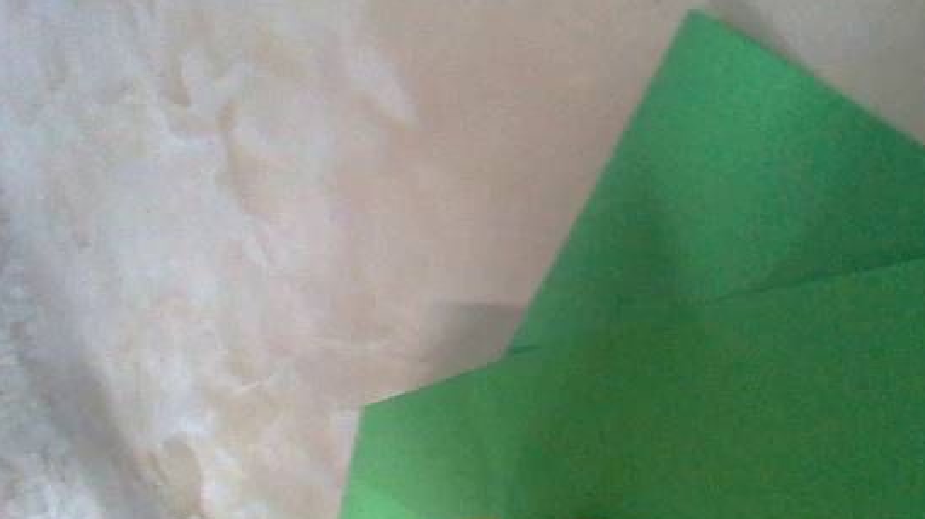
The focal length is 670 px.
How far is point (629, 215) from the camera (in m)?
0.076
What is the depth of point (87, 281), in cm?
20.3
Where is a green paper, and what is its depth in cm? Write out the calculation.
Position in the image: (748, 179)
Edge pixels: (724, 28), (781, 284)
Size in the image = sqrt((781 - 724)**2 + (284 - 28)**2) = 262 px
Actual size ~ 2.6 cm
Distance = focal length * actual size / size in the image = 670 * 2.6 / 262 = 6.6 cm
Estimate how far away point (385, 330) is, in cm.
11.2
